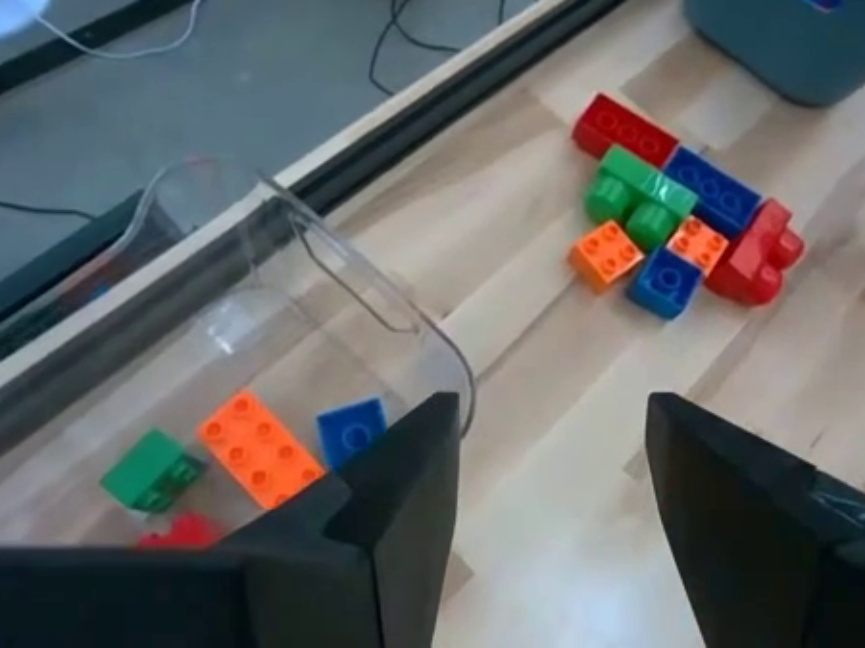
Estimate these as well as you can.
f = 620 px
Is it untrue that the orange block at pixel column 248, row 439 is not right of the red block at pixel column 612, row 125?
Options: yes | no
no

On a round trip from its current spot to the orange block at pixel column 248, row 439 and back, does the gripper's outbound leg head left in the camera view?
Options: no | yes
yes

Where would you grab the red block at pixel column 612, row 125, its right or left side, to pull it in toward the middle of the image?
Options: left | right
left

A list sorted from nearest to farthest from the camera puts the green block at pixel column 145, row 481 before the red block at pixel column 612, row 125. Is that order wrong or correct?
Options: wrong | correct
correct

